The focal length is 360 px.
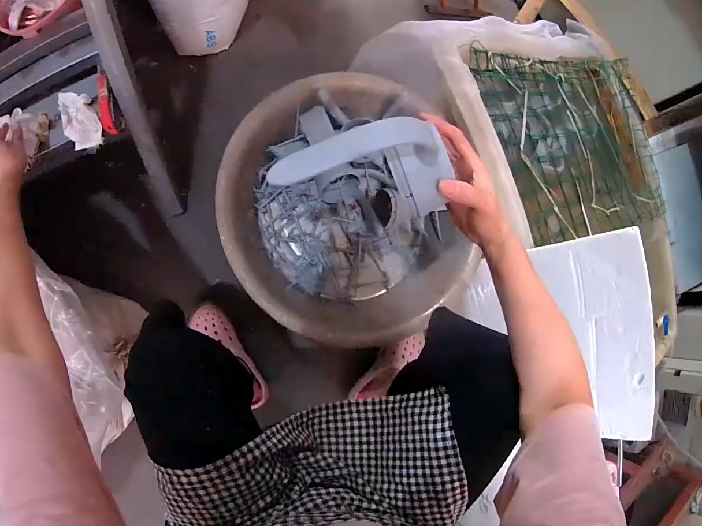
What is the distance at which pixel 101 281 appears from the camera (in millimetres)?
714

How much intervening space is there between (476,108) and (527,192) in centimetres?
22.7

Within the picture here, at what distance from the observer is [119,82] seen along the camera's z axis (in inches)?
15.77

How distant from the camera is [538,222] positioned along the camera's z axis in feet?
2.42

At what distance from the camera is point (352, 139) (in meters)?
0.26

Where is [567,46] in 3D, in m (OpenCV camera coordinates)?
(0.677, -0.632, 0.778)

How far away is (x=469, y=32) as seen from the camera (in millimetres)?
676

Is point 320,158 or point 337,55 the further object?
point 337,55

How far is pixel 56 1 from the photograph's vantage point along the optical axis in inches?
14.07

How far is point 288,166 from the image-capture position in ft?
0.88

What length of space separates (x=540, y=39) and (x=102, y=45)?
1016 millimetres

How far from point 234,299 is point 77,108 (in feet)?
1.74

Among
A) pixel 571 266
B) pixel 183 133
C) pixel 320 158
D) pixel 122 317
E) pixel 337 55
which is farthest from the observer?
pixel 337 55

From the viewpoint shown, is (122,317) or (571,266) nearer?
(571,266)

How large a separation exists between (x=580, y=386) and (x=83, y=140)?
27.95 inches

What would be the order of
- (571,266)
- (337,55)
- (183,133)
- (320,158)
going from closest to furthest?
(320,158) → (571,266) → (183,133) → (337,55)

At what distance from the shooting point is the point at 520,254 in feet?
1.14

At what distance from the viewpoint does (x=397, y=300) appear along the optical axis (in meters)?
0.80

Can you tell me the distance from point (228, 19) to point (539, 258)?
0.86 meters

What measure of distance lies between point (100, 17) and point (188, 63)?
18.79 inches

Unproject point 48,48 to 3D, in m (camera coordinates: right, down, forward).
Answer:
(-0.555, -0.397, 0.384)

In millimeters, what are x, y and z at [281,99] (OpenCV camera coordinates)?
(-140, -341, 675)
